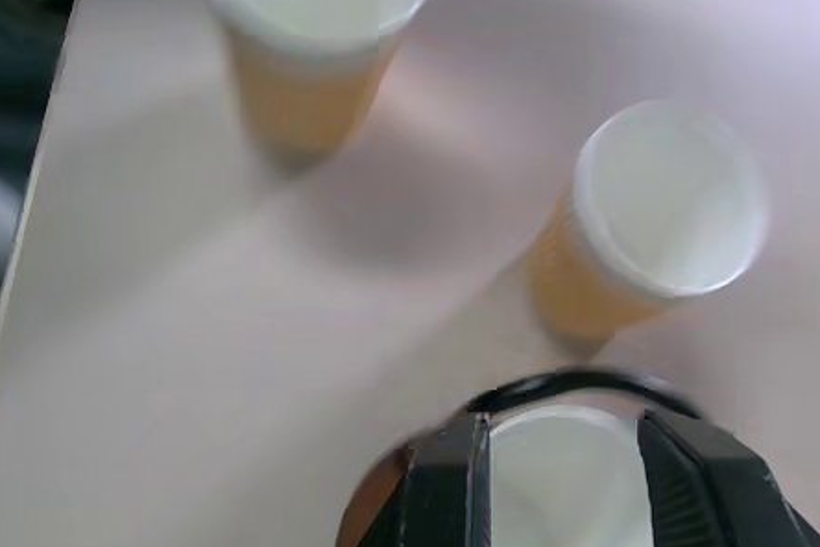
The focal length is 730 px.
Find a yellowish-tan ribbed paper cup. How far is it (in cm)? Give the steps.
Pixel: (678, 235)
Opposite edges: (601, 128), (674, 303)
Span in the image = √((674 − 601)² + (303 − 128)²) = 190 px
Actual span ≈ 6.8 cm
Distance = focal length × actual span / span in the image = 730 × 6.8 / 190 = 26.1 cm
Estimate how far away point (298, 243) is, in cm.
29.9
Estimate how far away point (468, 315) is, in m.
0.31
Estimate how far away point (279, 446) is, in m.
0.28
